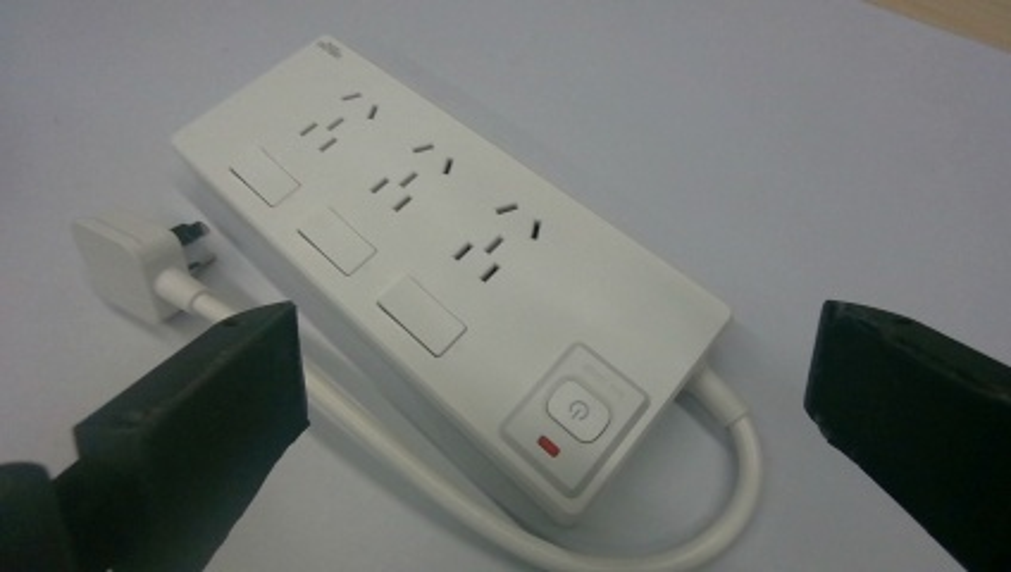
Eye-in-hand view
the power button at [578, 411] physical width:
1.8 cm
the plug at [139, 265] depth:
17.3 cm
